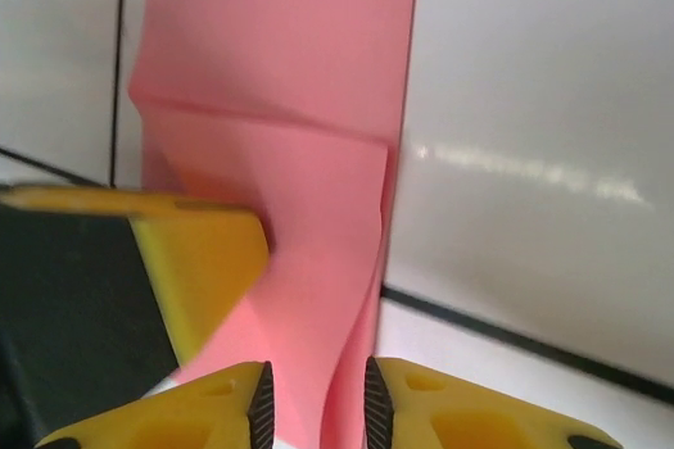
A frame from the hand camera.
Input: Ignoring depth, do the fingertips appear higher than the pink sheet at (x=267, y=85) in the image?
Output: no
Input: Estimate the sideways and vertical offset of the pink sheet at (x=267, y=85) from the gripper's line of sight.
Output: left 1.3cm, up 3.9cm
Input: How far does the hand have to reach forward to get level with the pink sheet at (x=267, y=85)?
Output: about 6.8cm
